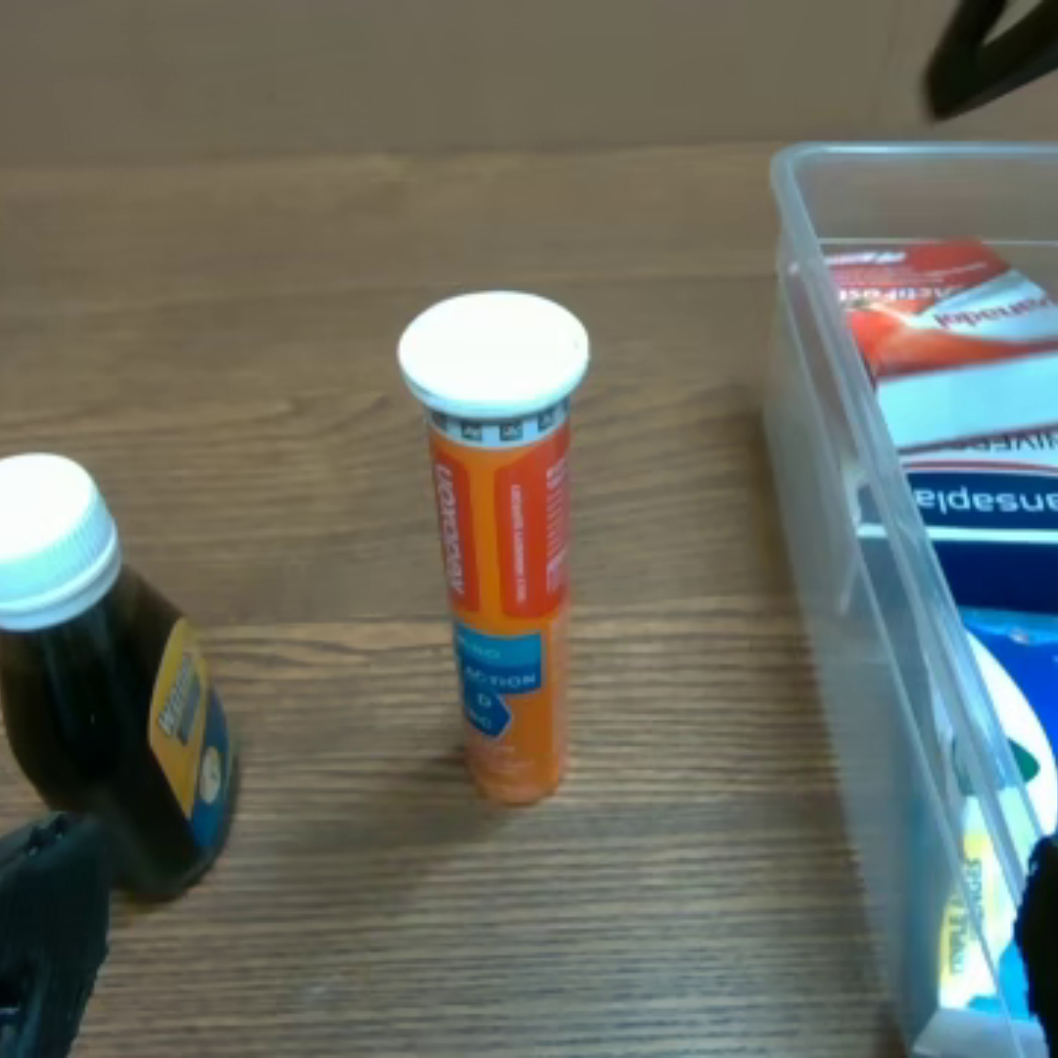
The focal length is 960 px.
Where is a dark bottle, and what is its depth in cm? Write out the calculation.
Position in the image: (104, 680)
Endpoints: (3, 710), (195, 635)
Span in the image = √((195 − 3)² + (710 − 635)²) = 206 px
Actual span ≈ 4.3 cm
Distance = focal length × actual span / span in the image = 960 × 4.3 / 206 = 20.0 cm
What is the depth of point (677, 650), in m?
0.29
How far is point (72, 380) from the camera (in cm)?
39.9
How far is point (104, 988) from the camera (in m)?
0.22
